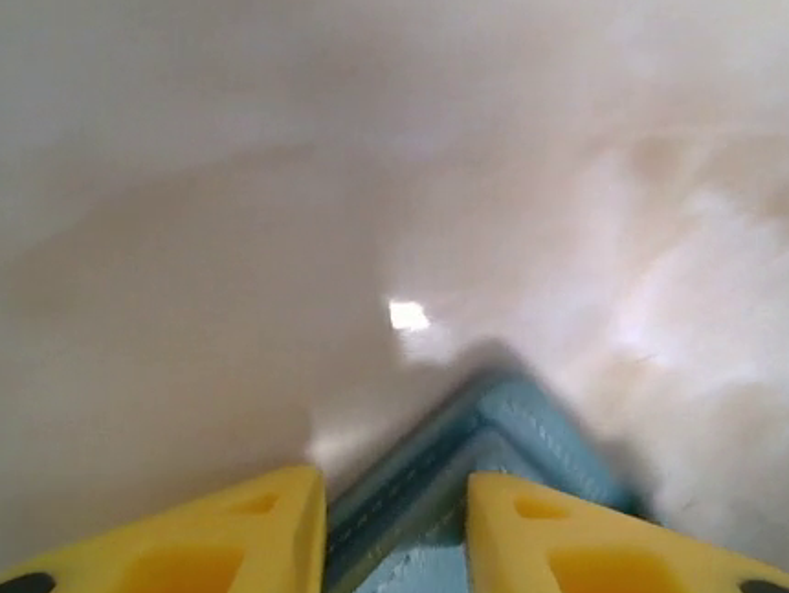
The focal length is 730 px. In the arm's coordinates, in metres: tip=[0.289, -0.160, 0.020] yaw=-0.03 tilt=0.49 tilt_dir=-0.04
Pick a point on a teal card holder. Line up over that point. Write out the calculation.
Teal card holder: pixel (514, 428)
Spot straight below the gripper: (387, 490)
Gap right in the picture ≈ 0.022 m
Gap up in the picture ≈ 0.001 m
Picture right, in the arm's axes = (cos(yaw), sin(yaw)) = (cos(-0.03), sin(-0.03)) = (1.000, -0.030)
Picture up, in the arm's axes = (-sin(yaw), cos(yaw)) = (0.030, 1.000)
Move = gap right · picture right + gap up · picture up = 0.022 · (1.000, -0.030) + 0.001 · (0.030, 1.000) = (0.022, 0.000) m
Goal = tip + move = (0.289, -0.160) + (0.022, 0.000) = (0.311, -0.160) m
Distance to move = √(0.022² + 0.000²) = 0.022 m
Lined up already (within 0.02 m)? 0.022 ≥ 0.02, so no
